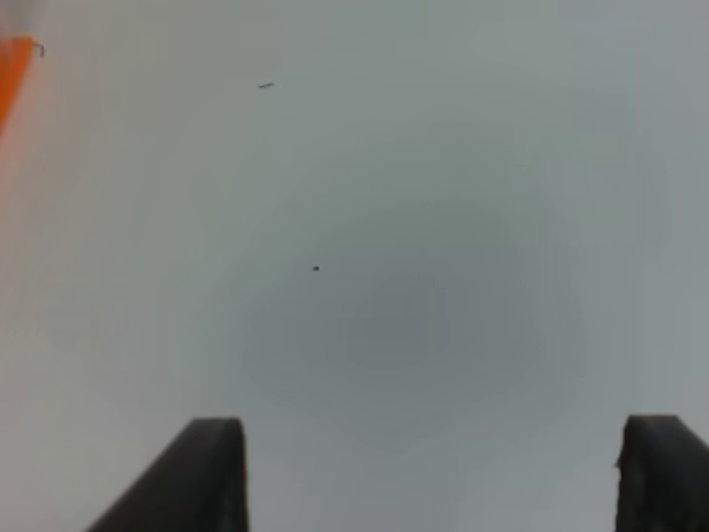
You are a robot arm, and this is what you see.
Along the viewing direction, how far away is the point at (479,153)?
49.7 cm
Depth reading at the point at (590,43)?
54.2 cm
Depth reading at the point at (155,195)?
49.5 cm
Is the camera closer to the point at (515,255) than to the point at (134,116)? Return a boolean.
true
